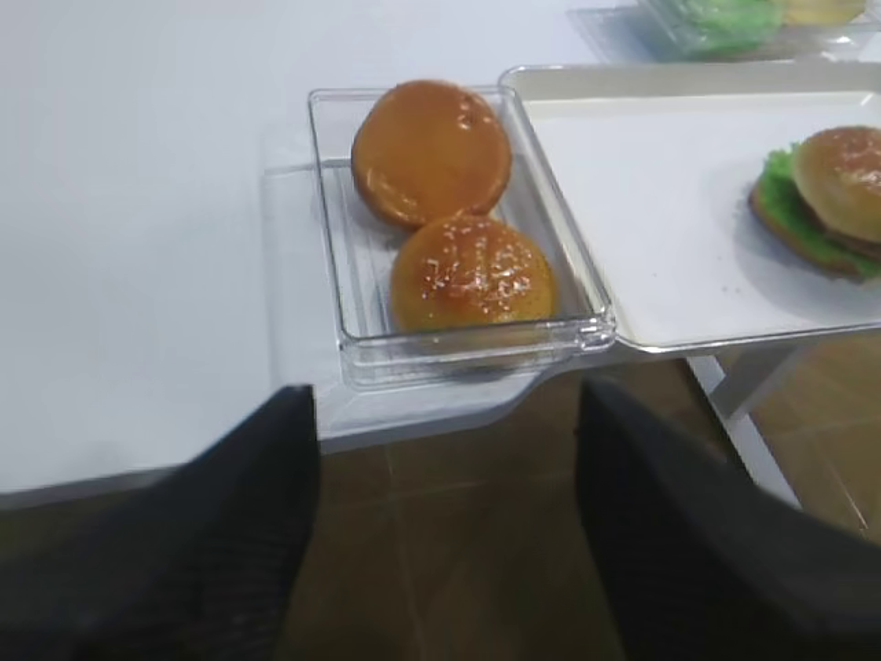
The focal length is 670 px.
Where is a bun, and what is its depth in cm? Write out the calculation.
Position in the image: (432, 148)
Edges: (353, 167), (505, 135)
Size in the image = √((505 − 353)² + (167 − 135)²) = 155 px
Physical size ≈ 9.4 cm
Distance = focal length × physical size / size in the image = 670 × 9.4 / 155 = 40.6 cm
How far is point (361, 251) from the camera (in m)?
0.397
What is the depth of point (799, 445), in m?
1.329
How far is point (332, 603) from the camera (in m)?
1.063
